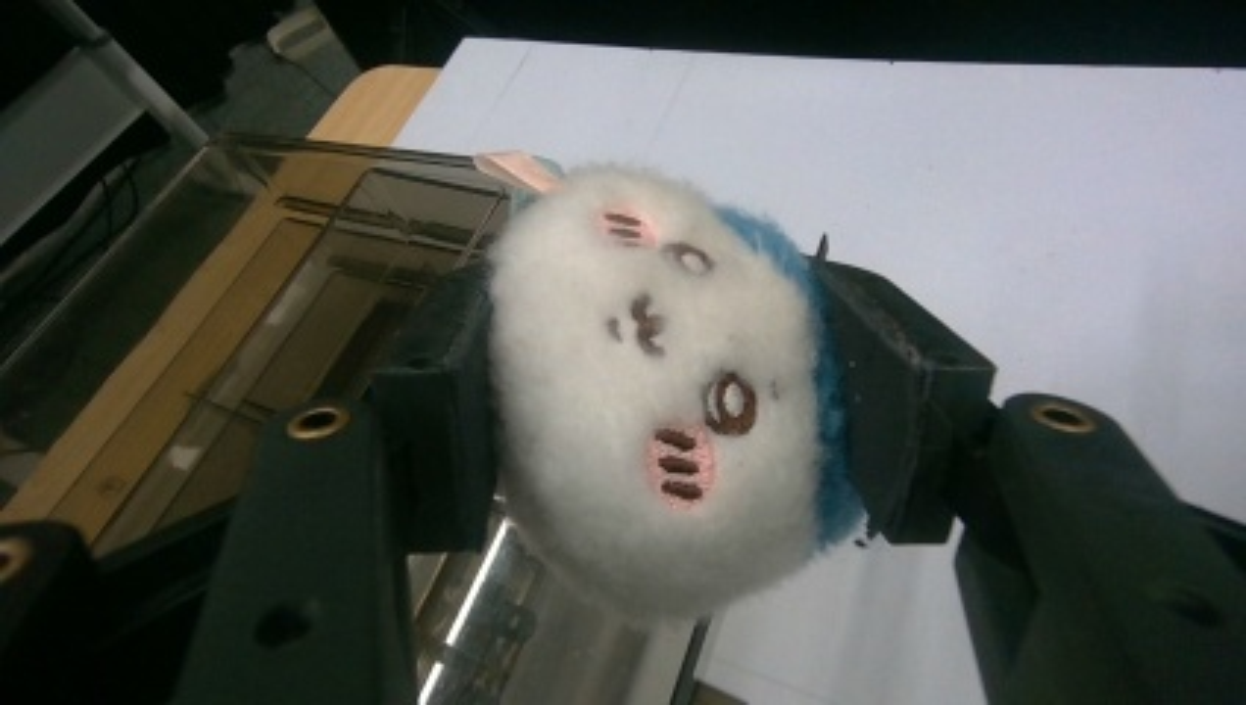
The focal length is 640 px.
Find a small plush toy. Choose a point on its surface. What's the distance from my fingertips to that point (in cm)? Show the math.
Where the fingertips would meet: pixel (651, 325), depth ≈ 10.8 cm
Small plush toy: pixel (677, 489), depth ≈ 8.4 cm
Ahead = object depth - fingertip depth = 8.4 - 10.8 = -2.4 cm
Right of the fingertips ≈ 0.2 cm
Down from the fingertips ≈ 2.3 cm
Distance = sqrt(ahead^2 + right^2 + down^2) = sqrt((-2.4)^2 + 0.2^2 + 2.3^2) = 3.3 cm
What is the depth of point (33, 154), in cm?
117.3
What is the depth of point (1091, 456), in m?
0.068
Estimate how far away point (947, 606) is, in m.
0.189
